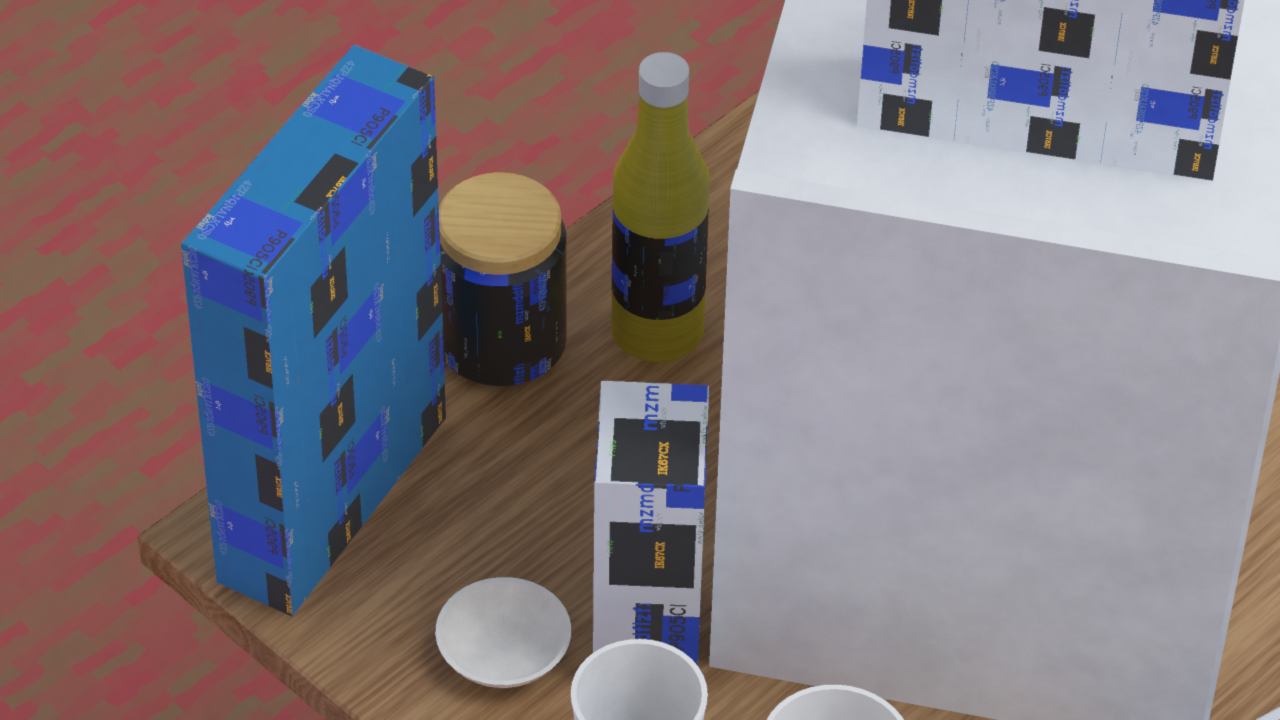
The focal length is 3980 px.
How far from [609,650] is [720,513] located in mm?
102

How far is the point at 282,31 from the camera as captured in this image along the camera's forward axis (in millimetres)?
4060

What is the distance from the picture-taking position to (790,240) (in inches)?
82.42

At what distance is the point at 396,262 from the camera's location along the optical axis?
2.34m

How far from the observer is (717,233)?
2619mm

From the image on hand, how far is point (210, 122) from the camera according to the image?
3972 mm

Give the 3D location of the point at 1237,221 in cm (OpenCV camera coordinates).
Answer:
(31.0, -7.2, 206.4)

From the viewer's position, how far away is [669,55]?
7.868 ft

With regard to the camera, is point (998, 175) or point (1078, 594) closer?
point (998, 175)

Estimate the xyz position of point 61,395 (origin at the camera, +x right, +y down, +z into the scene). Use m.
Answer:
(-0.542, 0.033, 3.731)

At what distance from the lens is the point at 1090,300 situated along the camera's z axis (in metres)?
2.08

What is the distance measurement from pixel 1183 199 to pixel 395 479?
23.96 inches

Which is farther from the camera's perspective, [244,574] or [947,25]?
[244,574]

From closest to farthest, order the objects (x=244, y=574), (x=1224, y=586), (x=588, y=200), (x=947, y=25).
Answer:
(x=947, y=25) → (x=1224, y=586) → (x=244, y=574) → (x=588, y=200)

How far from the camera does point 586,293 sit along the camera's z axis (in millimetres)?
2582

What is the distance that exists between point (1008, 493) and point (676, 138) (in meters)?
0.35

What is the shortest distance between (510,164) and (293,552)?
63.24 inches
